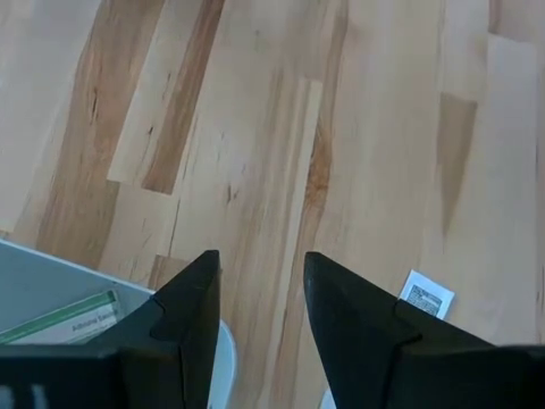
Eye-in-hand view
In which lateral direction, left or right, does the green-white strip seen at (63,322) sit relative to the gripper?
Left

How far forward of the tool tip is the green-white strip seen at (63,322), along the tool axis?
About 8.0 cm

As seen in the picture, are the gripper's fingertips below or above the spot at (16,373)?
Above

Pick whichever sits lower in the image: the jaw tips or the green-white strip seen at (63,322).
The green-white strip seen at (63,322)

